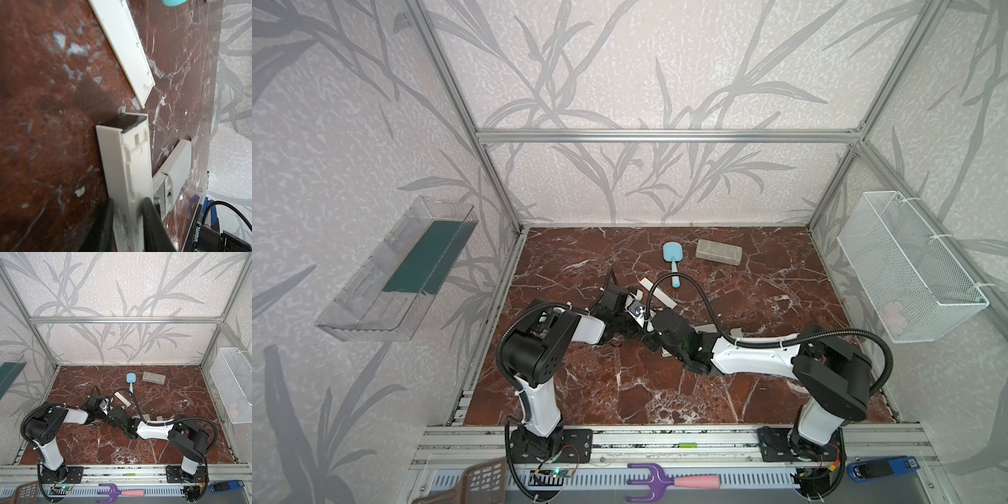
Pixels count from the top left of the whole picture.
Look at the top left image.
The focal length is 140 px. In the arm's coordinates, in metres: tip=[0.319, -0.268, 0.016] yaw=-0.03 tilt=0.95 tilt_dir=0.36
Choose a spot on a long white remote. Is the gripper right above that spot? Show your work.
Long white remote: pixel (122, 152)
Going straight down, the gripper lands at: (126, 207)
Offset right in the image: about -0.010 m
Offset up in the image: about 0.040 m
Image right, in the arm's axes = (cos(yaw), sin(yaw)) = (cos(-0.03), sin(-0.03)) = (1.000, -0.030)
Image up, in the arm's axes = (-sin(yaw), cos(yaw)) = (0.030, 1.000)
Move = offset right * image right + offset up * image up = -0.010 * (1.000, -0.030) + 0.040 * (0.030, 1.000) = (-0.009, 0.040) m
New position = tip + move = (0.319, -0.268) + (-0.009, 0.040) = (0.310, -0.228) m
Distance to move = sqrt((-0.009)^2 + 0.040^2) = 0.041 m
Lined up (within 0.02 m)? 0.041 >= 0.02, so no
